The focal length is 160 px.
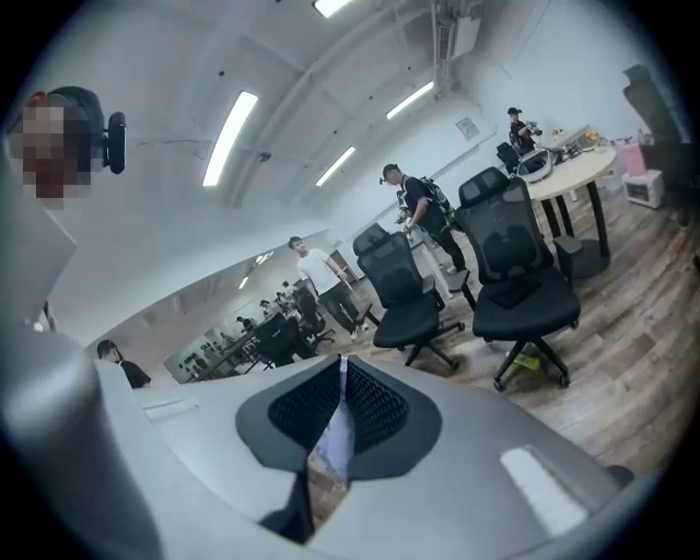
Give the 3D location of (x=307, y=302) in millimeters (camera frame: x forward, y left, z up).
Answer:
(2626, 646, -439)

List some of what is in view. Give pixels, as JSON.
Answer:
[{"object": "cloth", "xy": [337, 439]}]

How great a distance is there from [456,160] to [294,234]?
444.4 centimetres

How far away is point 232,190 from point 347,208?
308.5 cm

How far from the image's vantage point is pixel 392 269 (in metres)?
1.354

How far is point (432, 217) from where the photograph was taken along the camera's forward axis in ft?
5.418

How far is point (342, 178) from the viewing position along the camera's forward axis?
4391 millimetres

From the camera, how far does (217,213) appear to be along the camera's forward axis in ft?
8.408

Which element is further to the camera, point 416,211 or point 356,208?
point 356,208

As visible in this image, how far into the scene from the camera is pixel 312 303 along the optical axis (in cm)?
268.8

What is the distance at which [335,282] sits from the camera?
2371mm

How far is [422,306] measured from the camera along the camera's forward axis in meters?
1.148

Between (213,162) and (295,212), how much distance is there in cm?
311.7

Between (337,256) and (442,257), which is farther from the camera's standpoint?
(337,256)

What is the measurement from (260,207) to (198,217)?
148.3 cm

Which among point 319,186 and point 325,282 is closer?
point 325,282

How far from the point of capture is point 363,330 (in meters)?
2.395

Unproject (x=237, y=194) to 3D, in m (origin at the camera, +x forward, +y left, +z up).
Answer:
(2.738, 2.172, 1.611)
